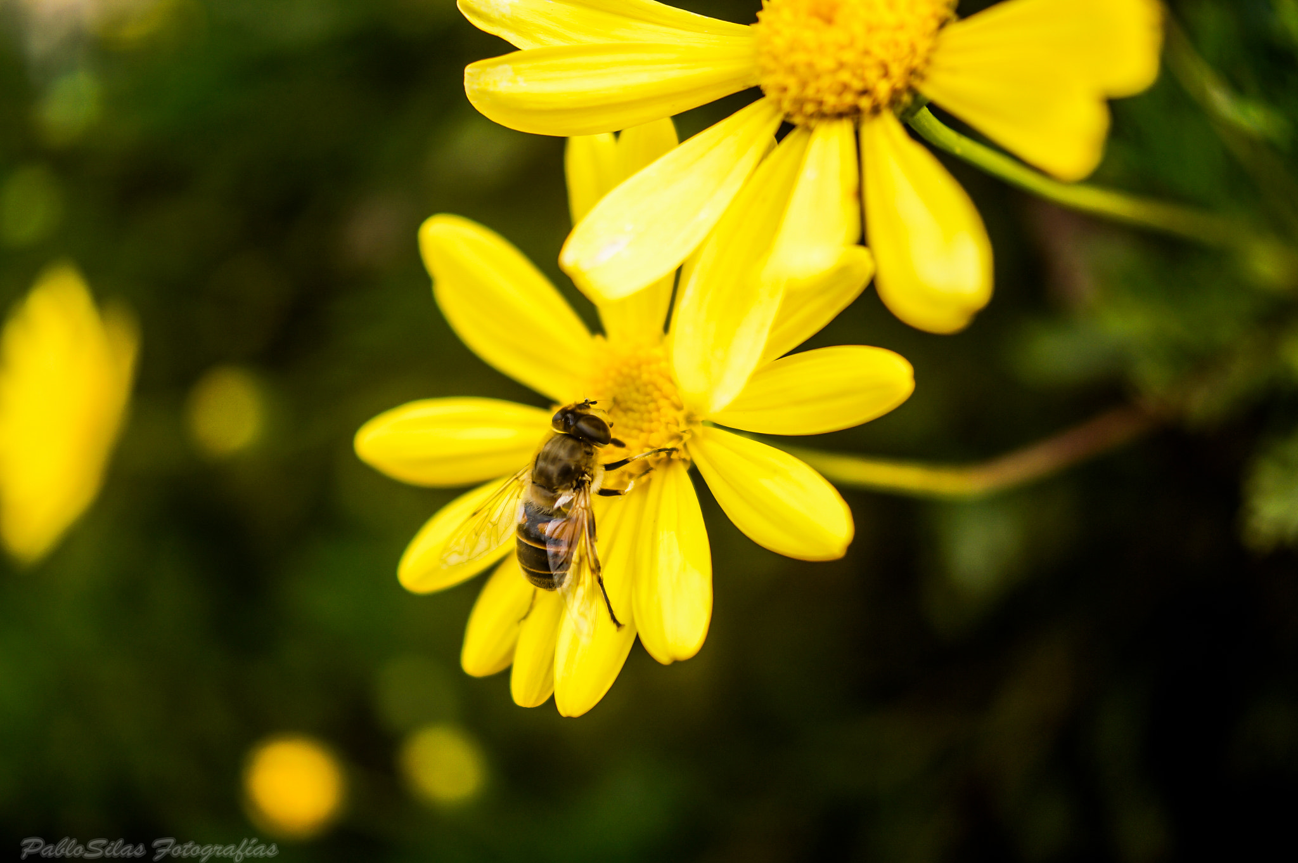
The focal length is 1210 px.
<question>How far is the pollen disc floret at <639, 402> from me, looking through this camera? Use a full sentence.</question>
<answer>The range from the camera to the pollen disc floret at <639, 402> is 84 millimetres.</answer>
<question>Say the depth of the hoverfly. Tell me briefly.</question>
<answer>The scene depth at the hoverfly is 85 millimetres.</answer>
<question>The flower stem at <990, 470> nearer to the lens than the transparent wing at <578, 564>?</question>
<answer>no</answer>
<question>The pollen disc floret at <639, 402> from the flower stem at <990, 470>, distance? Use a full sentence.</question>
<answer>As the crow flies, the pollen disc floret at <639, 402> to the flower stem at <990, 470> is 33 millimetres.</answer>
